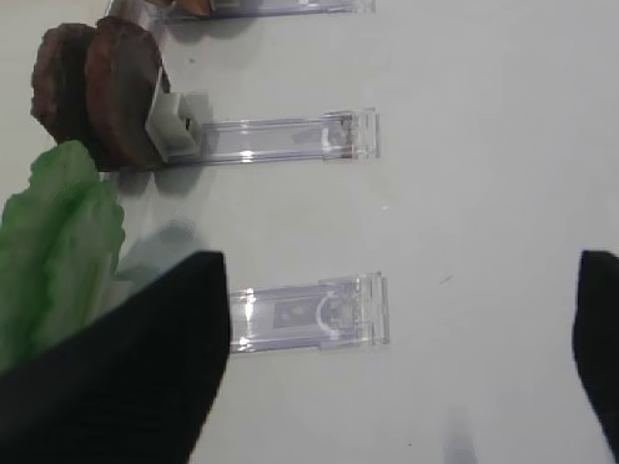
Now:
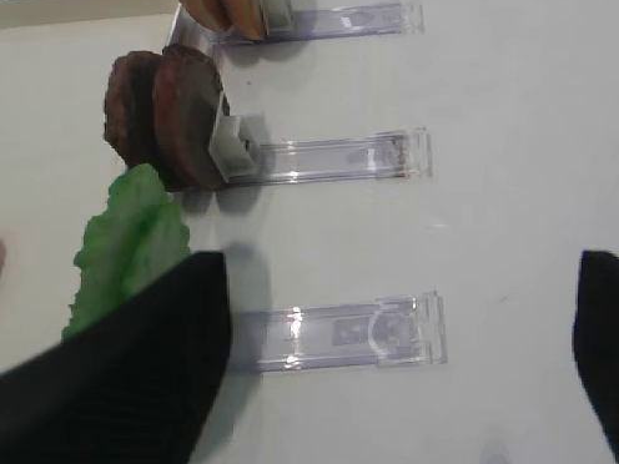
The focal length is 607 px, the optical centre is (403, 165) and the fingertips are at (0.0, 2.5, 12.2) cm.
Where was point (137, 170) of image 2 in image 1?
[65, 147]
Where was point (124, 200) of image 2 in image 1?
[48, 178]
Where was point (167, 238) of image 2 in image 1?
[97, 219]
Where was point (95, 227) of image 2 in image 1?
[15, 206]
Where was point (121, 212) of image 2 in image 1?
[45, 190]
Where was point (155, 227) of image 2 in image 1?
[83, 207]
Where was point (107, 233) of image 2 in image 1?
[28, 212]
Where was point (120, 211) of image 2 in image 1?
[44, 189]
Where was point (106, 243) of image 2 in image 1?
[27, 223]
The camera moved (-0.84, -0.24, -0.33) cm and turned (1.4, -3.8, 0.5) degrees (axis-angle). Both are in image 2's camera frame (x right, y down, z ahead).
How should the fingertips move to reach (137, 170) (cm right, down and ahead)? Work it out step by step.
Match in image 1: (65, 147)
Lens distortion: small
Corrected for the turn = (65, 147) rotated by (-1.4, 3.8, -0.5) degrees = (116, 165)
Shift in x = 116 − 137 = -21 px
Pixels from centre = 116 − 403 = -287 px
Depth = (focal length × move right − pixels from centre × move ahead) ÷ shift = (607 × (-0.84) − (-287) × (-0.33)) ÷ (-21) = (-509.88 − 94.71) ÷ (-21) = -604.59 ÷ (-21) = 28.8 cm
Right of the camera = (x − centre x) × depth ÷ focal length = (137 − 403) × 28.8 ÷ 607 = -12.6 cm
Down from the camera = (y − centre y) × depth ÷ focal length = (170 − 165) × 28.8 ÷ 607 = 0.2 cm
From the fingertips = (right, down, depth) − fingertips = (-12.6, 0.2, 28.8) − (0.0, 2.5, 12.2) = (-12.6, -2.3, 16.6) cm
Would the fingertips close on that exact spot? no
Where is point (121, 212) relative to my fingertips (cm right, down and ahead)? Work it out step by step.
Match in image 1: (45, 190)
Lens distortion: small
Corrected for the turn = (45, 190) rotated by (-1.4, 3.8, -0.5) degrees = (97, 207)
Shift in x = 97 − 121 = -24 px
Pixels from centre = 97 − 403 = -306 px
Depth = (focal length × move right − pixels from centre × move ahead) ÷ shift = (607 × (-0.84) − (-306) × (-0.33)) ÷ (-24) = (-509.88 − 100.98) ÷ (-24) = -610.86 ÷ (-24) = 25.5 cm
Right of the camera = (x − centre x) × depth ÷ focal length = (121 − 403) × 25.5 ÷ 607 = -11.8 cm
Down from the camera = (y − centre y) × depth ÷ focal length = (212 − 165) × 25.5 ÷ 607 = 2.0 cm
From the fingertips = (right, down, depth) − fingertips = (-11.8, 2.0, 25.5) − (0.0, 2.5, 12.2) = (-11.8, -0.5, 13.3) cm
Would the fingertips close on that exact spot? no
